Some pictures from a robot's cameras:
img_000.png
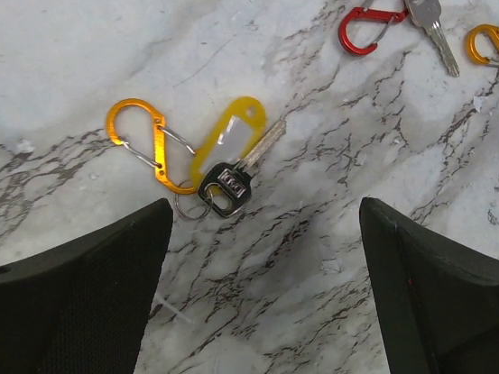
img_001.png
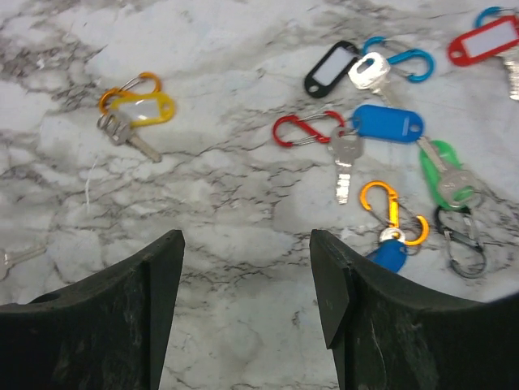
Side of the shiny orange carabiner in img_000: left.
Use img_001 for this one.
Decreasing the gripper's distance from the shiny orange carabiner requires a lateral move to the right.
